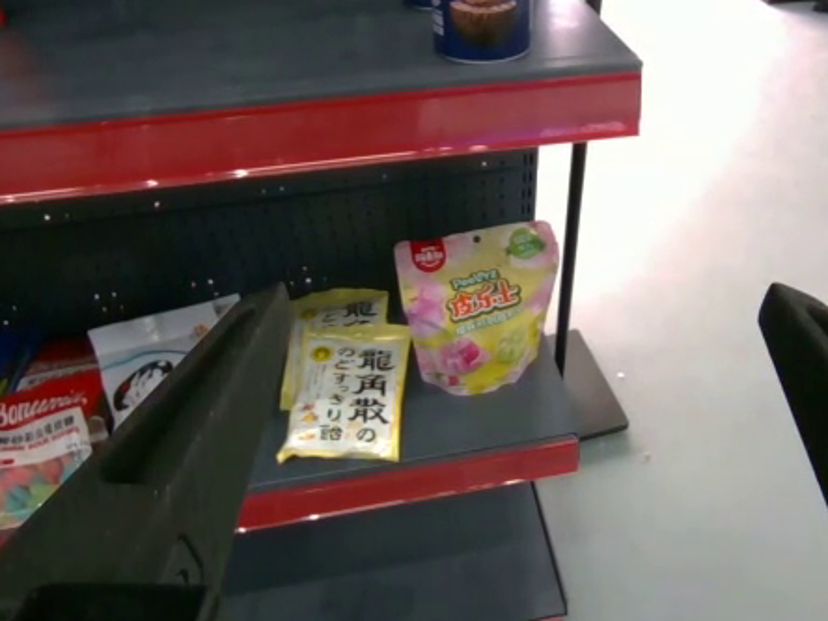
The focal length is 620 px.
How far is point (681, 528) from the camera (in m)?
1.256
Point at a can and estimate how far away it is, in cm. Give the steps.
Pixel: (470, 19)
Edge pixels: (435, 27), (530, 27)
Apparent size = 530 − 435 = 95 px
Physical size ≈ 6.1 cm
Distance = focal length × physical size ÷ apparent size = 620 × 6.1 ÷ 95 = 39.8 cm
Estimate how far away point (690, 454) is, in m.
1.373
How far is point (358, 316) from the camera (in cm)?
81.3
